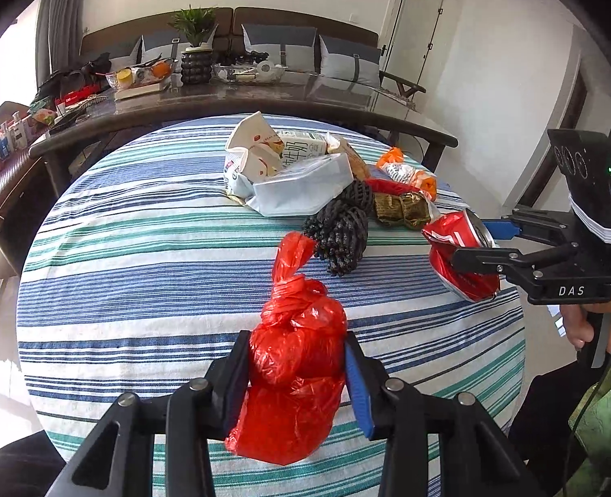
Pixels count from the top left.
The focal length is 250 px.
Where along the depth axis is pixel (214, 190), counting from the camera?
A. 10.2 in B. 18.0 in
A
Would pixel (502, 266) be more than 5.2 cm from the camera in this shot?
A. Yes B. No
A
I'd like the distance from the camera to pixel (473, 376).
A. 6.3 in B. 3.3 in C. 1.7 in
A
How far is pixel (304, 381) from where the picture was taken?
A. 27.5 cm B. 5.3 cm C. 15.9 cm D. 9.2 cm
D
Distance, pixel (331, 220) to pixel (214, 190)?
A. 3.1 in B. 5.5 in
B
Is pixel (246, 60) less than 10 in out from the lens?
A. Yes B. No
B
